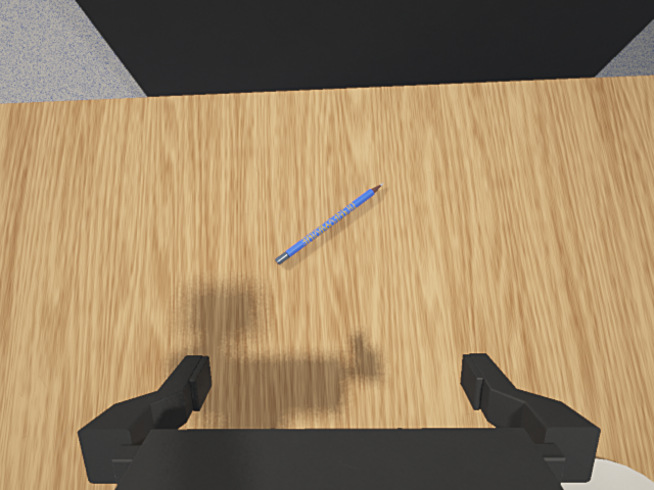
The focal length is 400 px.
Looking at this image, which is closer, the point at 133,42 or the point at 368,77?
the point at 133,42

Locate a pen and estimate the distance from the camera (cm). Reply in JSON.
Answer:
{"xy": [326, 225], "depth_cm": 40.4}

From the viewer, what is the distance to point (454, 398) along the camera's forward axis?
37.3 cm

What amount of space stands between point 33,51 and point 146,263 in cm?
161.3

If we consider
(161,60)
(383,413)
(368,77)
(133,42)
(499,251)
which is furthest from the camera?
(368,77)

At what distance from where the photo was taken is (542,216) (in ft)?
1.359

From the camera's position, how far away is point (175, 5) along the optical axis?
0.749m

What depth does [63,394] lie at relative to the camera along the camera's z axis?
0.375 m

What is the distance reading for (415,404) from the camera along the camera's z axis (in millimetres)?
372

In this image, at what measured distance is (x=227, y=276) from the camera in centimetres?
40.0

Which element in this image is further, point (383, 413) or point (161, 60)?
point (161, 60)

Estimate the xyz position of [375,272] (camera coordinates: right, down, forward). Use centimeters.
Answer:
(4.9, 2.7, 40.1)

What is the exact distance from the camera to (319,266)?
40.2 cm

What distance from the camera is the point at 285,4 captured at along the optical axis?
0.759m

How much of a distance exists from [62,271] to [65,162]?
0.120m

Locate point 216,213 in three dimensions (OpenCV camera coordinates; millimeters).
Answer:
(-117, -33, 415)

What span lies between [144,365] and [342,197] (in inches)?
10.15

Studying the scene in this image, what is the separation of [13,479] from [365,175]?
1.441ft
